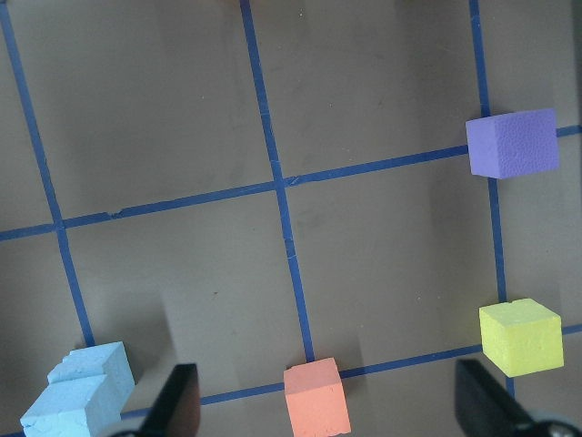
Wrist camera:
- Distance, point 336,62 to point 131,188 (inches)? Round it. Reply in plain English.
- Taking depth into account, point 336,62 and point 131,188 are 10 inches apart.
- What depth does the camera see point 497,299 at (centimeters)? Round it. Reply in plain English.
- From where the picture was taken, point 497,299 is about 50 centimeters away.
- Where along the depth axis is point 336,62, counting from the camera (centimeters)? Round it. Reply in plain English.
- The camera sees point 336,62 at a depth of 45 centimeters.
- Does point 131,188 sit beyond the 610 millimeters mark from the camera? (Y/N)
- N.
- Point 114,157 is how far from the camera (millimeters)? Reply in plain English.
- Relative to the camera, point 114,157 sits at a depth of 452 millimeters.
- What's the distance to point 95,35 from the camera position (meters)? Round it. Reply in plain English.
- Relative to the camera, point 95,35 sits at a depth of 0.43 meters.
